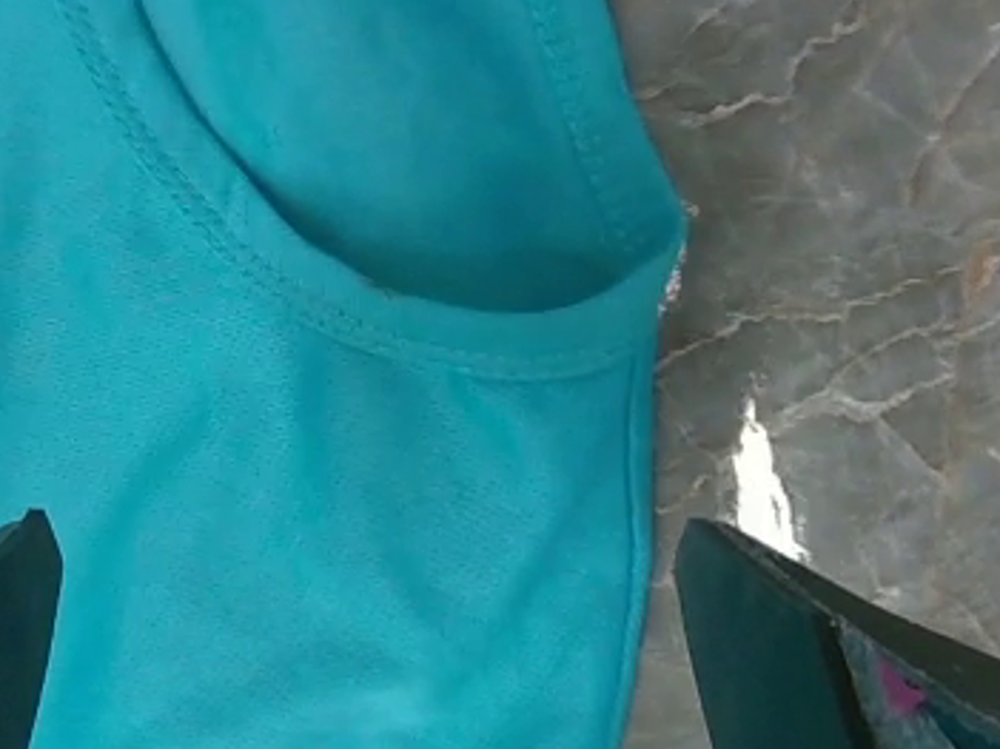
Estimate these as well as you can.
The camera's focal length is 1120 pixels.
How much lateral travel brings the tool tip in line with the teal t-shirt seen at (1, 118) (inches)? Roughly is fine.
left: 3
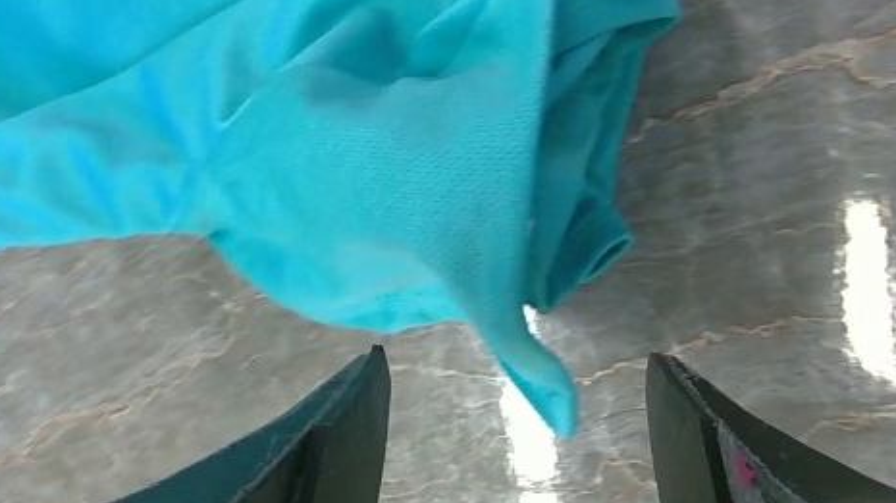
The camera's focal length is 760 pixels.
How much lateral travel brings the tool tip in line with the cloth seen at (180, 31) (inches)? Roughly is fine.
left: 4
